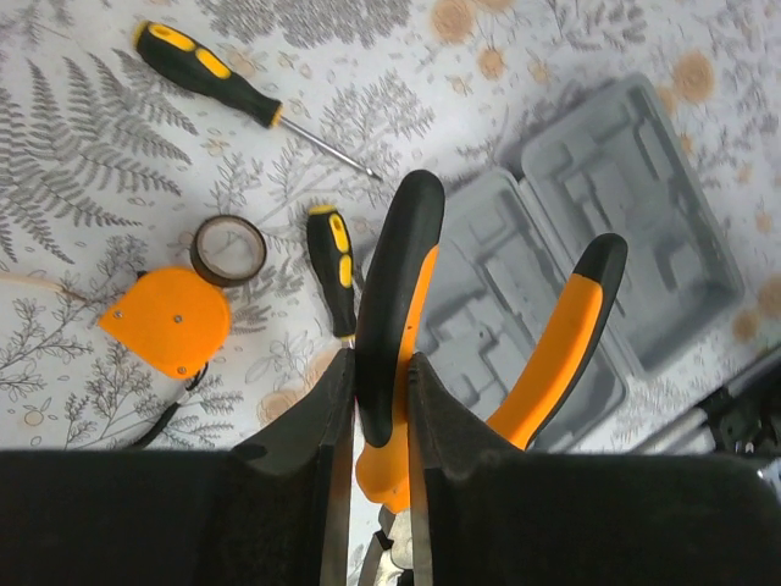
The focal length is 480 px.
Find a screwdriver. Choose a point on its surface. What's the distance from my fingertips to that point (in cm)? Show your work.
Where the fingertips would meet: pixel (381, 358), depth ~ 14.9 cm
Screwdriver: pixel (330, 244), depth ~ 28.3 cm
Ahead = object depth - fingertip depth = 28.3 - 14.9 = 13.4 cm
Right of the fingertips ~ -3.4 cm
Down from the fingertips ~ -5.1 cm
Distance = sqrt(ahead**2 + right**2 + down**2) = sqrt(13.4**2 + (-3.4)**2 + (-5.1)**2) = 14.7 cm
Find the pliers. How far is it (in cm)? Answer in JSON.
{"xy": [405, 255], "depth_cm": 12.6}
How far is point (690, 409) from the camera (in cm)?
39.9
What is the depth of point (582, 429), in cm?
35.2
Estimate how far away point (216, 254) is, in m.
0.288
